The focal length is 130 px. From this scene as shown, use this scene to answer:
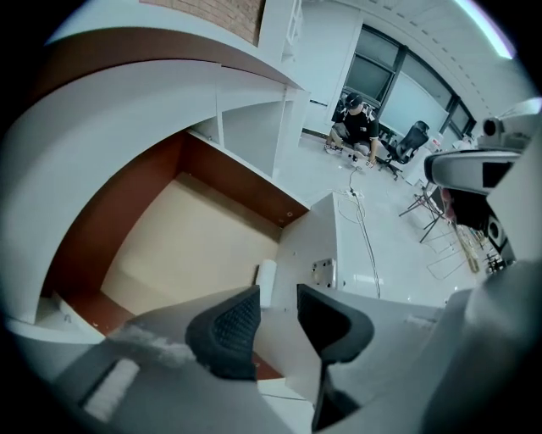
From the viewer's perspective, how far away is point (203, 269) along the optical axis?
181mm

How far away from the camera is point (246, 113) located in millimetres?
532

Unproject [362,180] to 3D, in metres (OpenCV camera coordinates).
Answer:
(1.087, -0.478, 1.358)

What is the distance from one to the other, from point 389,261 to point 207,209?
3.823 ft

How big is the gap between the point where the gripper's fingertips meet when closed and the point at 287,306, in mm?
89

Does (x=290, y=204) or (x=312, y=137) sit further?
(x=312, y=137)

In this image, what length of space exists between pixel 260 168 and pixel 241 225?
0.63 metres

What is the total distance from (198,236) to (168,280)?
85 mm

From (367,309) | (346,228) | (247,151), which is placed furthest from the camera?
(346,228)

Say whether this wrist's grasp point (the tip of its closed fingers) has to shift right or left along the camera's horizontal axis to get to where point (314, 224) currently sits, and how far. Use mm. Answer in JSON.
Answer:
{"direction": "right", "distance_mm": 62}

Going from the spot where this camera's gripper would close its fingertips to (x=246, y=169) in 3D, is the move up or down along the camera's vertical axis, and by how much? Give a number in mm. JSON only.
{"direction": "up", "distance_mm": 135}

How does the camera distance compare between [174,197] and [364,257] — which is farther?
[364,257]

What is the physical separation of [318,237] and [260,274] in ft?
0.39

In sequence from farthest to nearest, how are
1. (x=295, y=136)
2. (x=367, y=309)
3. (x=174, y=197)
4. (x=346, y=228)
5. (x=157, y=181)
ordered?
(x=295, y=136) > (x=346, y=228) > (x=174, y=197) > (x=157, y=181) > (x=367, y=309)

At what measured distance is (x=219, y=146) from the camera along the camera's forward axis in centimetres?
18.0

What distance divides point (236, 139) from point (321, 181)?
87.9 centimetres

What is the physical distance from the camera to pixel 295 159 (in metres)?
1.41

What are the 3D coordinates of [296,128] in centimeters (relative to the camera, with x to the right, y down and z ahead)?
(25.5, -101.6, 123.2)

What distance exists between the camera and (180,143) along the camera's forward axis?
0.548 feet

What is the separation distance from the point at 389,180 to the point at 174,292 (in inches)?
102.09

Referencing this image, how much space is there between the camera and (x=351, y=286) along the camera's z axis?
0.63 m

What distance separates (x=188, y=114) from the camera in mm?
105

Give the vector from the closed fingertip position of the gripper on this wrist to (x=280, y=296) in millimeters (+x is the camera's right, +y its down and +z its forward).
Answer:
(3, 69, 76)

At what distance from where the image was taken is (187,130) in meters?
0.16

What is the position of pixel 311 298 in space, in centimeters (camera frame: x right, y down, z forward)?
(2.9, 6.1, 8.7)

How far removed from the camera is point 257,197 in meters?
0.25

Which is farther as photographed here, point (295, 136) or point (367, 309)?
point (295, 136)
